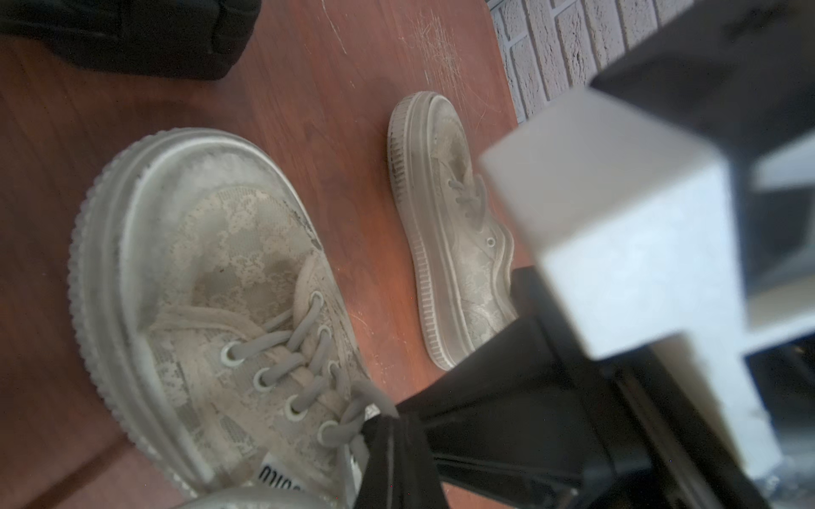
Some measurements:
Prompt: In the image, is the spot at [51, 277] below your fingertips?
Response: No.

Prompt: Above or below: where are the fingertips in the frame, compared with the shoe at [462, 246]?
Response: Below.

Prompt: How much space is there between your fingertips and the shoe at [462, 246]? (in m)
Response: 0.167 metres.

